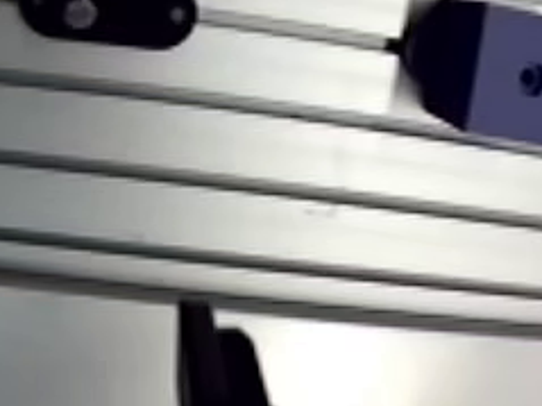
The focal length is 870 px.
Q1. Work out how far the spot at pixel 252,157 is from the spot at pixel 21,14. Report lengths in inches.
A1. approximately 6.5 inches

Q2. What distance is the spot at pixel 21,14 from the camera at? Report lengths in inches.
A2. approximately 19.1 inches

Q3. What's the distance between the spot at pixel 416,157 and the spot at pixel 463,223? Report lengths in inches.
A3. approximately 2.3 inches

